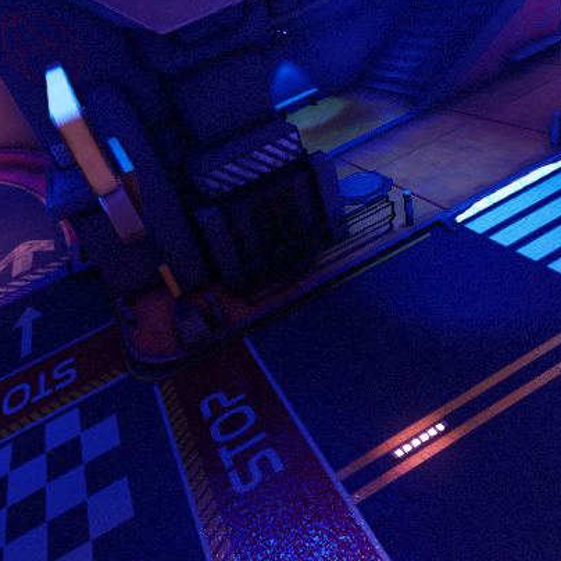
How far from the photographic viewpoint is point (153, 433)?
33.3 ft

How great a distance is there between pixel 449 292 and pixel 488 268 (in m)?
1.23

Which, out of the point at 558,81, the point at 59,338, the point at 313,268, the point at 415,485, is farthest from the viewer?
the point at 558,81

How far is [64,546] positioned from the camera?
8.62m

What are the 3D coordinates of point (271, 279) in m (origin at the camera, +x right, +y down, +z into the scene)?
(-0.32, -0.05, 13.06)

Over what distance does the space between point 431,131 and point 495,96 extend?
3.33 m

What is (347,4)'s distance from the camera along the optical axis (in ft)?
71.2

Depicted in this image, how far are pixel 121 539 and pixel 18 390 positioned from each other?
628cm

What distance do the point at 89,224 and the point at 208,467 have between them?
753cm

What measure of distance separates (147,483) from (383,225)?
29.7ft

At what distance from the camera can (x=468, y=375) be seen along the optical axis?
939 cm

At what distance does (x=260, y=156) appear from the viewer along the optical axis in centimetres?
1172

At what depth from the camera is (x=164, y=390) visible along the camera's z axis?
11062 mm

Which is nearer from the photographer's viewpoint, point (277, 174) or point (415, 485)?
point (415, 485)

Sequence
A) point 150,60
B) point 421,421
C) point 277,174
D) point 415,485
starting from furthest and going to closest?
1. point 277,174
2. point 150,60
3. point 421,421
4. point 415,485

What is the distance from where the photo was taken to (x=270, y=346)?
1132cm

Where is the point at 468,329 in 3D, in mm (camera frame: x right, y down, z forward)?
(4086, 1053, 10248)

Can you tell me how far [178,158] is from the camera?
12.4 m

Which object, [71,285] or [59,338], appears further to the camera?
[71,285]

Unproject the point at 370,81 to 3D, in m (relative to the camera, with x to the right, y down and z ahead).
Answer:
(4.58, -10.45, 23.23)

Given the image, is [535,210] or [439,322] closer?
[439,322]

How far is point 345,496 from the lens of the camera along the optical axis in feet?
26.8

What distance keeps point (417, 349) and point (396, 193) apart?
643 cm
